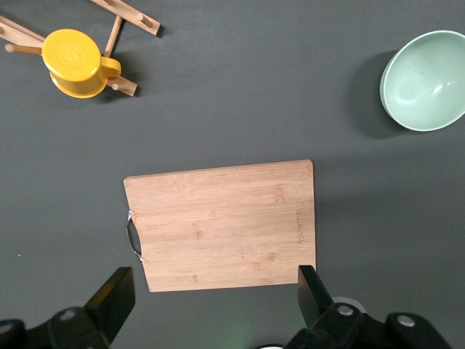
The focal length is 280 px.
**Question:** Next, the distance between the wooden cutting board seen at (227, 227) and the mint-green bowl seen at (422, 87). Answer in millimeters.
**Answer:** 395 millimeters.

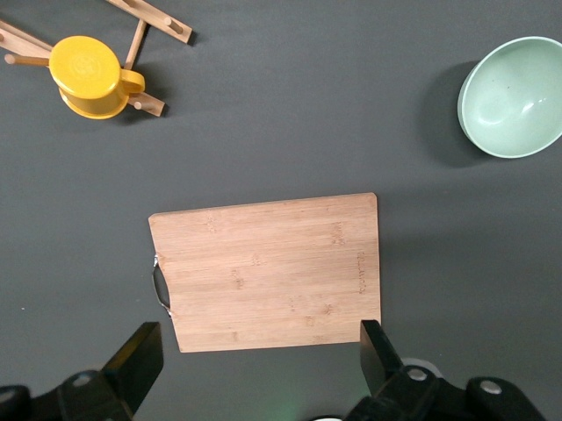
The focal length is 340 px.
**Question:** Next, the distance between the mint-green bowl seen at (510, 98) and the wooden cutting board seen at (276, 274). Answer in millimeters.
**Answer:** 397 millimeters.

